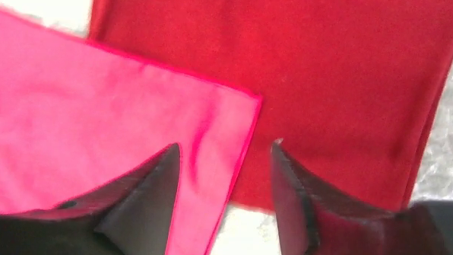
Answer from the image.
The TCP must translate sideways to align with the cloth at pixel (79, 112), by 12.0 cm left.
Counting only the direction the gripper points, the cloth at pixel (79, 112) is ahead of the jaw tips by 7.1 cm.
